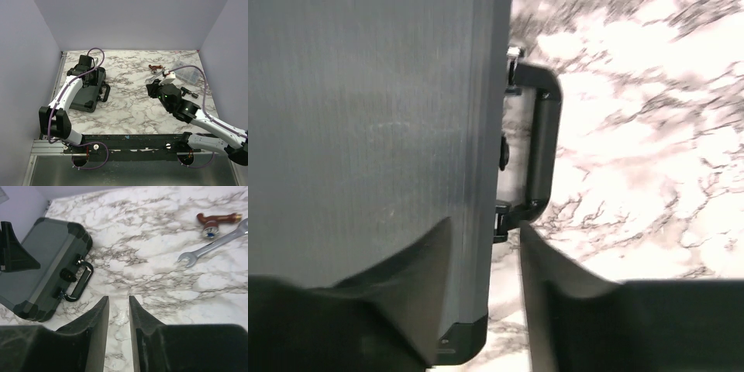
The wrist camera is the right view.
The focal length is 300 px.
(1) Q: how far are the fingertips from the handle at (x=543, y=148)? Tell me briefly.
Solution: Measured at the fingertips, my distance to the handle at (x=543, y=148) is 0.130 m.
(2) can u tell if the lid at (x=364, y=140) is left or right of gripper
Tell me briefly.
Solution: Relative to the gripper, the lid at (x=364, y=140) is on the left.
